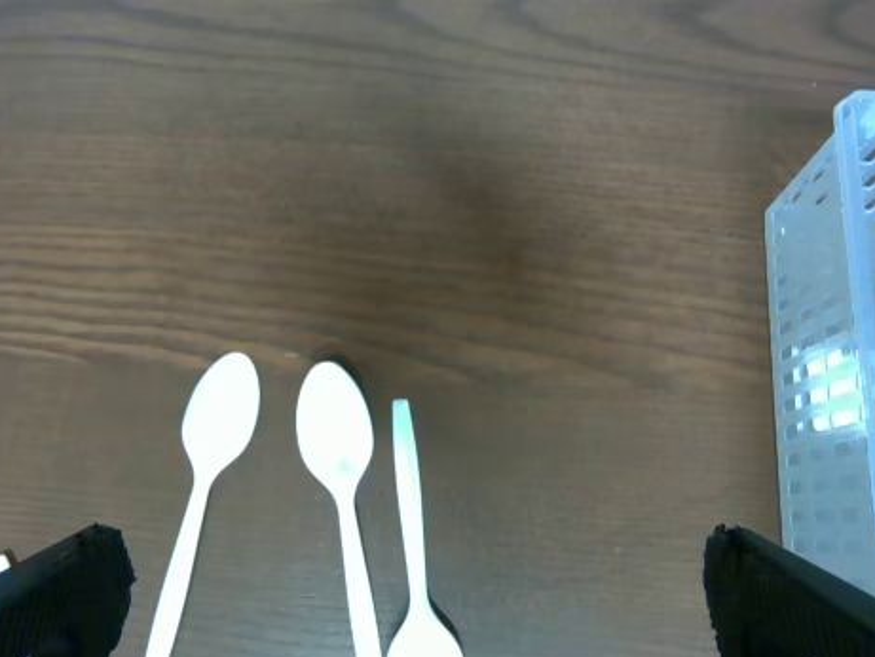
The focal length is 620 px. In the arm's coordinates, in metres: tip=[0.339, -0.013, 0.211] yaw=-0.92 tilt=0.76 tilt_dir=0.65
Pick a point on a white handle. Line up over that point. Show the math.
White handle: at (365, 635)
Going straight down, the gripper lands at: (405, 546)
Error right in the image ≈ -0.019 m
Error up in the image ≈ -0.040 m
Image right, in the arm's axes = (cos(yaw), sin(yaw)) = (cos(-0.92), sin(-0.92)) = (0.606, -0.796)
Image up, in the arm's axes = (-sin(yaw), cos(yaw)) = (0.796, 0.606)
Move = error right · image right + error up · image up = -0.019 · (0.606, -0.796) + (-0.040) · (0.796, 0.606) = (-0.043, -0.009) m
New position = tip + move = (0.339, -0.013) + (-0.043, -0.009) = (0.296, -0.022) m
Length of the move = √((-0.043)² + (-0.009)²) = 0.044 m
Lined up before moving (within 0.02 m)? 0.044 ≥ 0.02, so no
